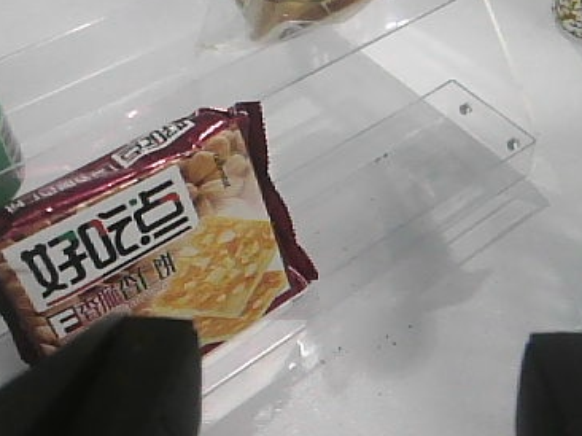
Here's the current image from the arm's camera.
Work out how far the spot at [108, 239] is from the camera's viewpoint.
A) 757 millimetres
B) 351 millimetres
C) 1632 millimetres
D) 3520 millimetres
B) 351 millimetres
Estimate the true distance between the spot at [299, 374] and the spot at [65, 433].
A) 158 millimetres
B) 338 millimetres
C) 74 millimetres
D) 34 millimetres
B) 338 millimetres
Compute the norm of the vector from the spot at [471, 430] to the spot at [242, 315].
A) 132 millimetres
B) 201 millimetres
A) 132 millimetres
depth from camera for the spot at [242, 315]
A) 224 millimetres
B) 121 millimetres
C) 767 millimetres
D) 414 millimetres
D) 414 millimetres
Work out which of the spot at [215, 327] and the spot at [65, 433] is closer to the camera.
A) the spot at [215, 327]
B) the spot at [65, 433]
B) the spot at [65, 433]
